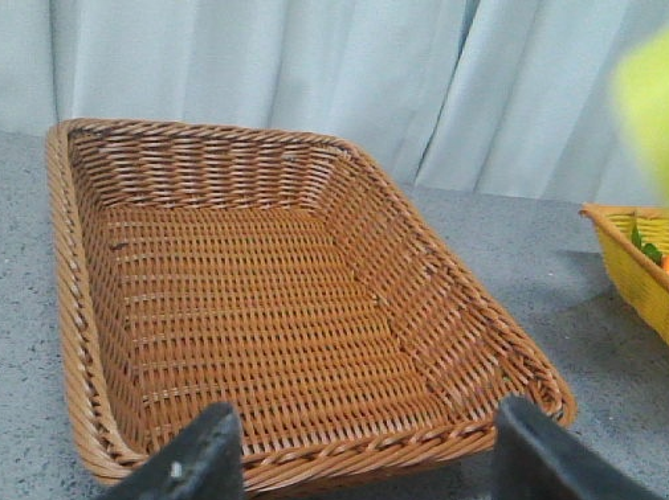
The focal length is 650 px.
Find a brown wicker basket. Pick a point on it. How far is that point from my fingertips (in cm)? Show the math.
Where the fingertips would meet: at (364, 476), depth ≈ 11.6 cm
Brown wicker basket: at (255, 270), depth ≈ 45.8 cm
Ahead = object depth − fingertip depth = 45.8 − 11.6 = 34.2 cm
Right of the fingertips ≈ -7.8 cm
Down from the fingertips ≈ -4.8 cm
Total distance = √(ahead² + right² + down²) = √(34.2² + (-7.8)² + (-4.8)²) = 35.4 cm
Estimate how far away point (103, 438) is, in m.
0.245
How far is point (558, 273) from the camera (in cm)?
60.8
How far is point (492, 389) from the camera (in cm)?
37.7
